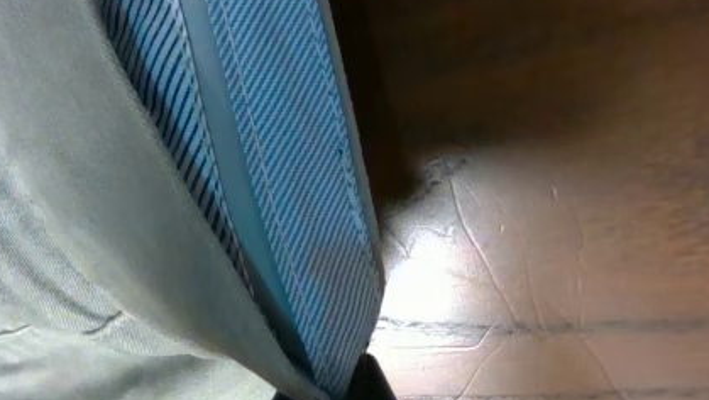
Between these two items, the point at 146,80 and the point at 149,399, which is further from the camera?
the point at 149,399

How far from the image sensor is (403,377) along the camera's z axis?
0.489 ft

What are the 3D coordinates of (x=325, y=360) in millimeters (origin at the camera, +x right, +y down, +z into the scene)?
(-5, 26, 89)

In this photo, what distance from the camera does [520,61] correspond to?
0.11 meters

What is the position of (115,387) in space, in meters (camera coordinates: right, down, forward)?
(-0.073, 0.057, 0.165)

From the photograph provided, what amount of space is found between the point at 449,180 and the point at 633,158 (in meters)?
0.04

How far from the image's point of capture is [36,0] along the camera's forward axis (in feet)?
0.36

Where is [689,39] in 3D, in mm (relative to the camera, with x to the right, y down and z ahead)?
(62, -30, 102)

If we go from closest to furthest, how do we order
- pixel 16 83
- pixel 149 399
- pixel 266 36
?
pixel 266 36 → pixel 16 83 → pixel 149 399

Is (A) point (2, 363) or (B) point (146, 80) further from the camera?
(A) point (2, 363)

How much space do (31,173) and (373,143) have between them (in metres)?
0.09

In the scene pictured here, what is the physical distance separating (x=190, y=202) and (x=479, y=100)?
0.06 meters

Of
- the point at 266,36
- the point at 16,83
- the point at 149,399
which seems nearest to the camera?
the point at 266,36

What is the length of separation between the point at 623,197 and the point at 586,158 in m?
0.01

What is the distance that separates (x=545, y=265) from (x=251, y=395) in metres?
0.09

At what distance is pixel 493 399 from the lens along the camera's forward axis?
0.481 feet

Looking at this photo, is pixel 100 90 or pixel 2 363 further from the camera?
pixel 2 363

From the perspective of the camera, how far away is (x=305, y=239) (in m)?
0.09

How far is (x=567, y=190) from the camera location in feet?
0.39

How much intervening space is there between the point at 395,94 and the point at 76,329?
10.9 centimetres

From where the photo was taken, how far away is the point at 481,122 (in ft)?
0.38

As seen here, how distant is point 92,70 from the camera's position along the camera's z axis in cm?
10.5

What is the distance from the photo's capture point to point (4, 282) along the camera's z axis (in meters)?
0.15
